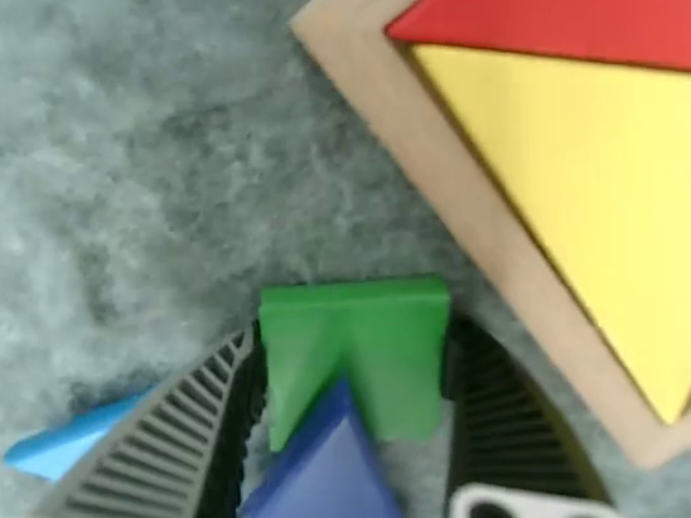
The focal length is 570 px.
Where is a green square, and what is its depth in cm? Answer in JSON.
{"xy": [362, 367], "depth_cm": 11.1}
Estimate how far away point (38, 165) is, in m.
0.102
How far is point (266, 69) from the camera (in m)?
0.095
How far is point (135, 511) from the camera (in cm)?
7.8
